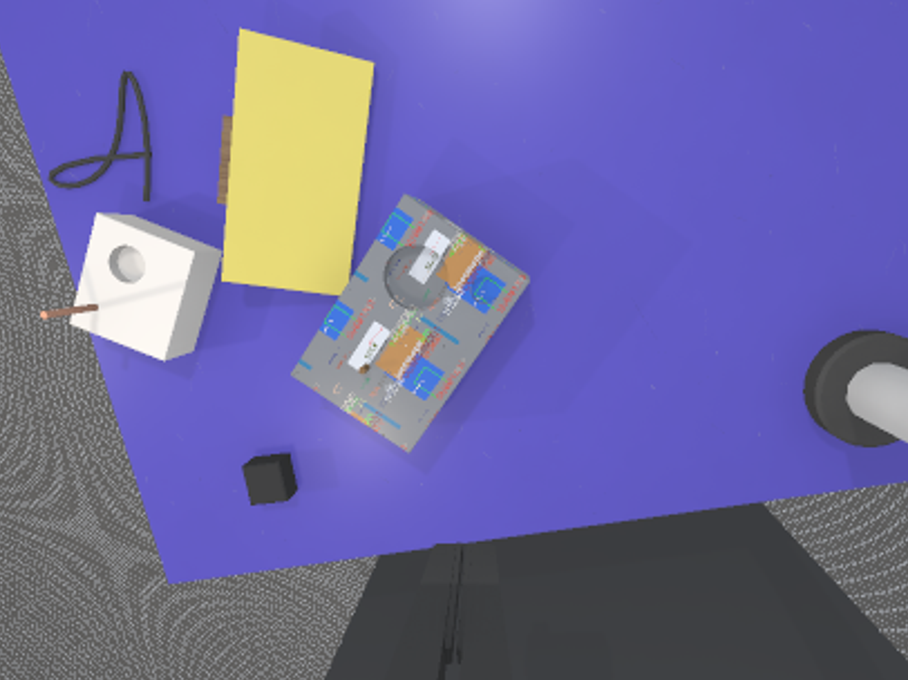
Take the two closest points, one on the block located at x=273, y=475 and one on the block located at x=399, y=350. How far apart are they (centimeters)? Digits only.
8.6
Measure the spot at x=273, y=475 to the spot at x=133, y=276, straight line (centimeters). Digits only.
18.7
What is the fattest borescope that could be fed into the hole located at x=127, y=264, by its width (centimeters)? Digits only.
2.8
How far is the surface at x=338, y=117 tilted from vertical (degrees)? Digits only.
71
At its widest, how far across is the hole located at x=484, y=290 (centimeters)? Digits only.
1.9
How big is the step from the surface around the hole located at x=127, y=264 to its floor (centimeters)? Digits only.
0.9
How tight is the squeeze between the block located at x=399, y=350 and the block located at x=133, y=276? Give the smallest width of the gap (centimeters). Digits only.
10.1
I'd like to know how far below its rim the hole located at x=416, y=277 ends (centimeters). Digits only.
1.1
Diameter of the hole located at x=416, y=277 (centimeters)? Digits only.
4.5
